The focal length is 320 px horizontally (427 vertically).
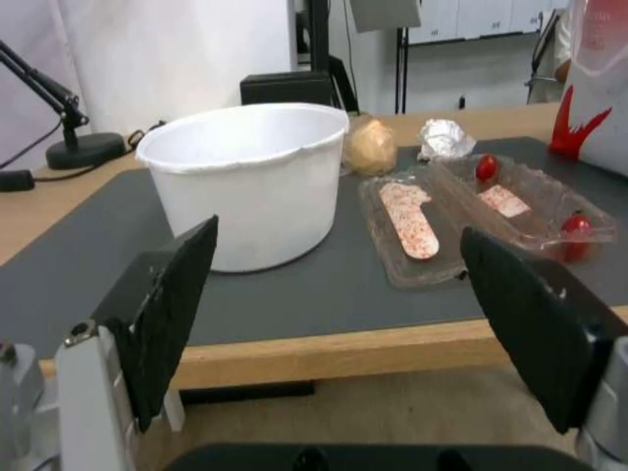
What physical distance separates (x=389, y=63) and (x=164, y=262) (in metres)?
3.081

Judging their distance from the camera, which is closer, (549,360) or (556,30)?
(549,360)

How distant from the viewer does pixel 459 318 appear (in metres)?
0.250

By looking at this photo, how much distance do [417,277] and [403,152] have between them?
32.4 centimetres

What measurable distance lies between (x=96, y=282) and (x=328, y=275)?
0.760 feet

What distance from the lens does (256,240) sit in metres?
0.297

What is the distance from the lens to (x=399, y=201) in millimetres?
386

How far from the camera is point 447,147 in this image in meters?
0.512

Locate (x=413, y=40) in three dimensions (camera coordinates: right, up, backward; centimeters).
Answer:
(83.4, 124.0, -264.9)

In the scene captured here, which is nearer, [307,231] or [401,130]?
[307,231]

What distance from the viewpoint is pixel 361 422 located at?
1067mm

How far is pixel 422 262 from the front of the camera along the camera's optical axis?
30.9 centimetres

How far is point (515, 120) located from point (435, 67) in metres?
2.493

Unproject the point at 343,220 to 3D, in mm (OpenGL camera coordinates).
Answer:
(37, 15, -388)

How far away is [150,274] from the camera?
8.9cm

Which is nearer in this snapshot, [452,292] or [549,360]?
[549,360]

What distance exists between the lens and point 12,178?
0.533 meters

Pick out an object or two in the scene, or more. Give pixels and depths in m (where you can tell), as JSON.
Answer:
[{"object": "clear hinged tray", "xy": [484, 212]}, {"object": "crumpled white tissue", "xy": [445, 139], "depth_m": 0.514}, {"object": "white bowl", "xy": [252, 177], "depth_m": 0.267}]
